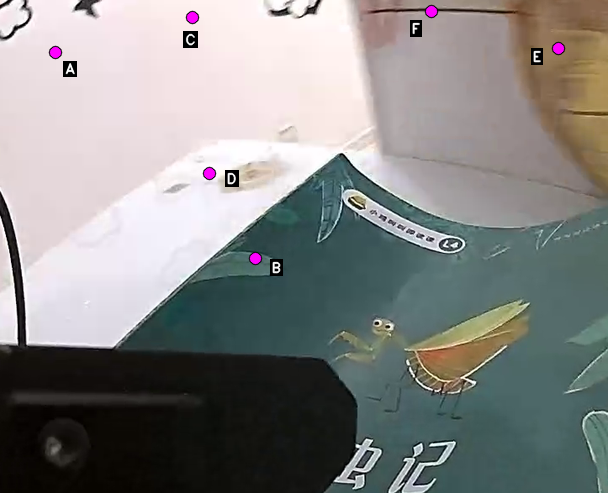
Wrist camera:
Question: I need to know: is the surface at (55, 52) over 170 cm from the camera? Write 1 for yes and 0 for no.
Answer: 0

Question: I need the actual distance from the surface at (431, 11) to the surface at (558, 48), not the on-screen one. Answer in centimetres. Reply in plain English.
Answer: The straight-line distance between the surface at (431, 11) and the surface at (558, 48) is 23.8 cm.

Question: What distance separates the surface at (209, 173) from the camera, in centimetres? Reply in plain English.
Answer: The range from the camera to the surface at (209, 173) is 65.0 cm.

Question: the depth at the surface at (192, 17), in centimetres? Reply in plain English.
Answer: Measured from the camera, the surface at (192, 17) is 163.3 cm away.

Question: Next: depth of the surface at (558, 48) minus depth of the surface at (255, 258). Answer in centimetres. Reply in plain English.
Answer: Measured from the camera, the surface at (558, 48) sits behind the surface at (255, 258) by 5.3 cm.

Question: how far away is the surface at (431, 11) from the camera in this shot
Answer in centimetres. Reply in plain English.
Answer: In this image, the depth of the surface at (431, 11) is roughly 45.8 cm.

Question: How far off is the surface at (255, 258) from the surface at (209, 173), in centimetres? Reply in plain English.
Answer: The 3D distance between the surface at (209, 173) and the surface at (255, 258) comes to 47.4 cm.

